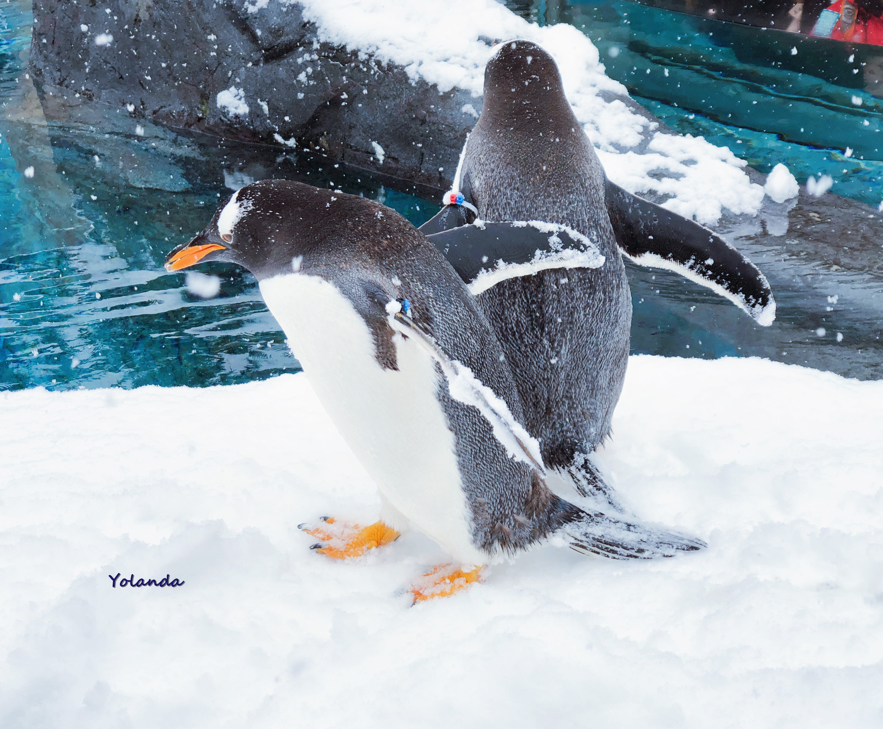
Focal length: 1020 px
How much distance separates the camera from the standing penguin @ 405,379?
about 123 cm

